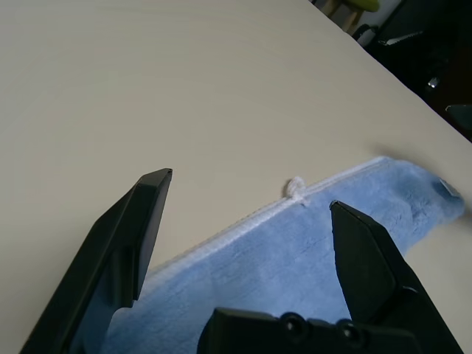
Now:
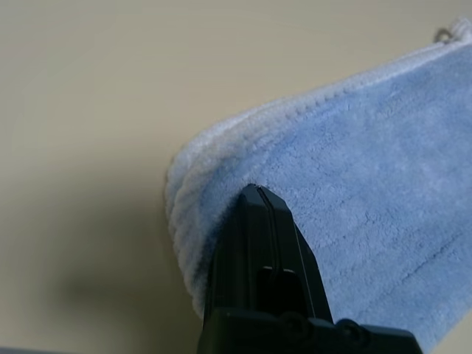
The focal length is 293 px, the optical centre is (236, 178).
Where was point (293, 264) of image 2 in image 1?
on the gripper
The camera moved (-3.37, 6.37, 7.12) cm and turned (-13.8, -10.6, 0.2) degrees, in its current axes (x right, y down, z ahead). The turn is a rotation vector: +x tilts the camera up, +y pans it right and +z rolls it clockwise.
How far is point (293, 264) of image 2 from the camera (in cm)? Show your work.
In image 1: it moves with the camera, so can't triangulate
Depth ≈ 8.3 cm
